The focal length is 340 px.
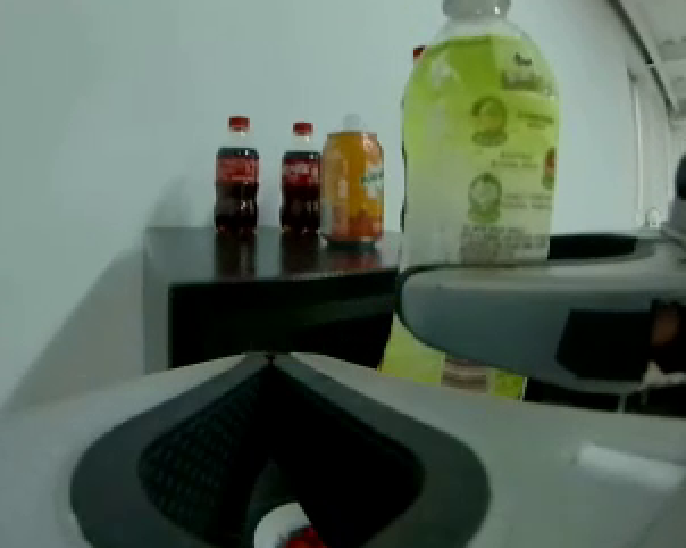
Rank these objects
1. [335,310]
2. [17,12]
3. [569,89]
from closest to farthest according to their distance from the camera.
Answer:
[335,310]
[17,12]
[569,89]

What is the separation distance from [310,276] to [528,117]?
0.477 ft

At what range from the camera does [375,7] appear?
0.672 m

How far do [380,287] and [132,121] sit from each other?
1.538 feet

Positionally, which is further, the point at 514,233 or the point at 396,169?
the point at 396,169

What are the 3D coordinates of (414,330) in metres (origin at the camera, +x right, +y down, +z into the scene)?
(0.024, 0.019, 0.118)

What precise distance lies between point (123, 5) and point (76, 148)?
10.26 inches

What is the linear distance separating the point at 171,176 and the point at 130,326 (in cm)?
26.3

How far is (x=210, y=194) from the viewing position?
0.542 meters

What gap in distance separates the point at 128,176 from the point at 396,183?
585mm

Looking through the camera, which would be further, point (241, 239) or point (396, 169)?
point (396, 169)

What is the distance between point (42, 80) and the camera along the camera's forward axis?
1.084 ft

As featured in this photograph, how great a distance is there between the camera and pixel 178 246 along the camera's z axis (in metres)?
0.289

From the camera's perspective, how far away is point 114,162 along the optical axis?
1.426 feet

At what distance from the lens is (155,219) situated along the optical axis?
1.626ft

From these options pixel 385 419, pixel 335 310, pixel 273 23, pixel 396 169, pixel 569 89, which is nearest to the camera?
pixel 385 419

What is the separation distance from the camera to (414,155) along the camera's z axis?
130 mm

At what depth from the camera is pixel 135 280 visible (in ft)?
1.629

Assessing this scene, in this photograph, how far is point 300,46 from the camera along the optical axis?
58.1 centimetres

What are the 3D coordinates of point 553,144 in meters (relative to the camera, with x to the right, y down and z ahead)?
(0.081, -0.044, 0.117)

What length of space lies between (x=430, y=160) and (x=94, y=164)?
0.517 meters

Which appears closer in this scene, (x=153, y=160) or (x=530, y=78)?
(x=530, y=78)

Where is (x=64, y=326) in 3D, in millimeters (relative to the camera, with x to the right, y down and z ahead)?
(-429, 106, 442)
